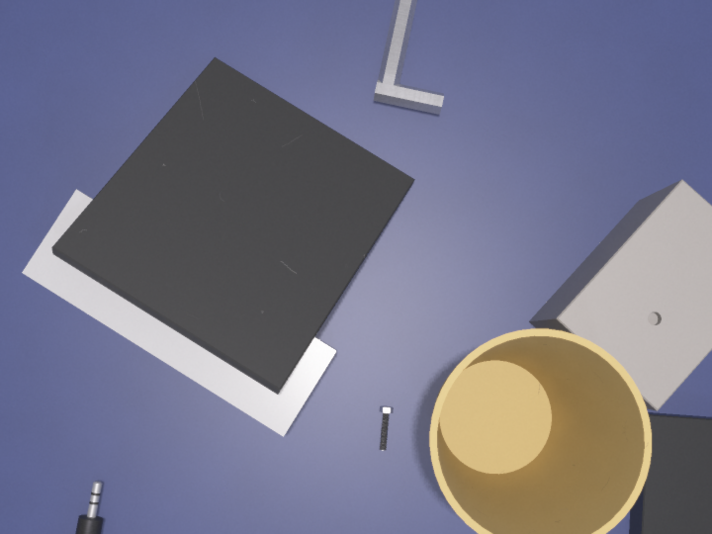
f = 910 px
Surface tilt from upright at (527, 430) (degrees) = 90
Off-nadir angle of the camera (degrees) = 5
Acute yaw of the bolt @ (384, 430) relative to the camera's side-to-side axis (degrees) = 85
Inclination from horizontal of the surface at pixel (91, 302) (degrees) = 0
